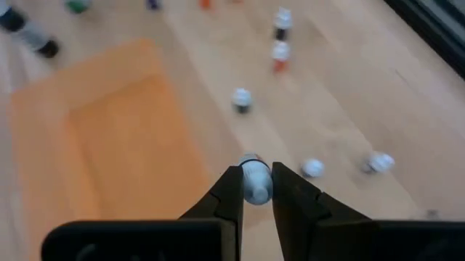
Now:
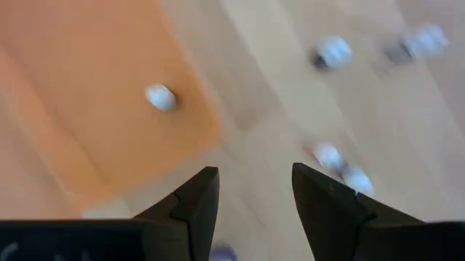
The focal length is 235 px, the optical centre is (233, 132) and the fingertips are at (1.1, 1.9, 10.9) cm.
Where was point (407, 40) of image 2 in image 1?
[370, 159]
